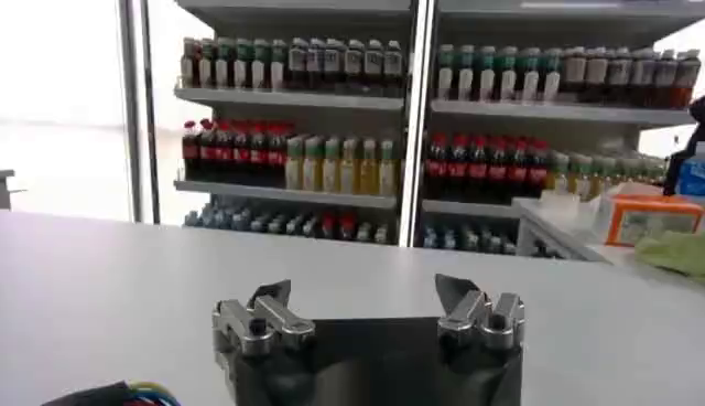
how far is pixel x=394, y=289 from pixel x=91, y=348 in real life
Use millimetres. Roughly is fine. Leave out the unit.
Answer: 315
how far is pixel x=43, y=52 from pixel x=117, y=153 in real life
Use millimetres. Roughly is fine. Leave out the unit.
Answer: 702
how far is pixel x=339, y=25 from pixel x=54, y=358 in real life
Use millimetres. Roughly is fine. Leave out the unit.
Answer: 1526
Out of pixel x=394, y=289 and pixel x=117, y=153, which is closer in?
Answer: pixel x=394, y=289
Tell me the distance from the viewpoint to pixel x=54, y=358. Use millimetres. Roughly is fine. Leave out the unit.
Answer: 296
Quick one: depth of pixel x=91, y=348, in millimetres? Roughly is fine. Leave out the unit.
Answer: 311
